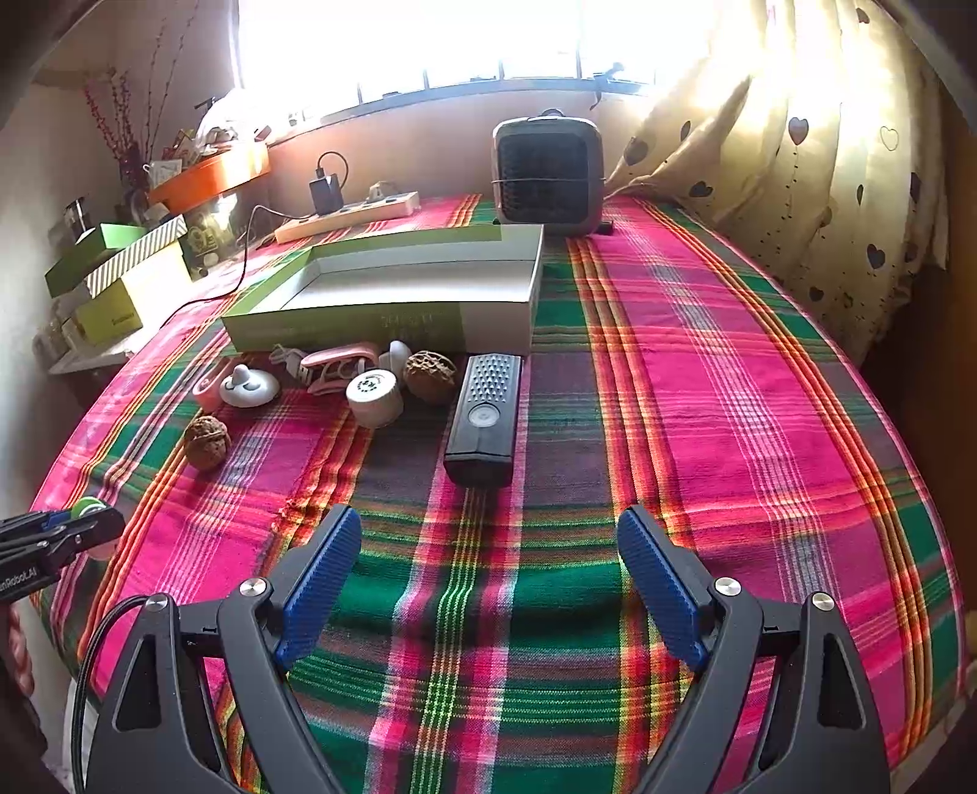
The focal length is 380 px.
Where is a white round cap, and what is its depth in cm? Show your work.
Location: (373, 397)
Edge pixels: (349, 407), (400, 390)
Apparent size = √((400 − 349)² + (407 − 390)²) = 54 px
Real size ≈ 2.7 cm
Depth = focal length × real size / apparent size = 380 × 2.7 / 54 = 19.0 cm
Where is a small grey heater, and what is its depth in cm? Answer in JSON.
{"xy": [547, 174], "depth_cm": 32.1}
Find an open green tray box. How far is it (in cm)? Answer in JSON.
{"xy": [391, 306], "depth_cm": 20.7}
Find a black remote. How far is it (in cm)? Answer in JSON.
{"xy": [486, 416], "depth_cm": 15.5}
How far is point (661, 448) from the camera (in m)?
0.159
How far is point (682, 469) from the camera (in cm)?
14.8
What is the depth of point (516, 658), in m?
0.102
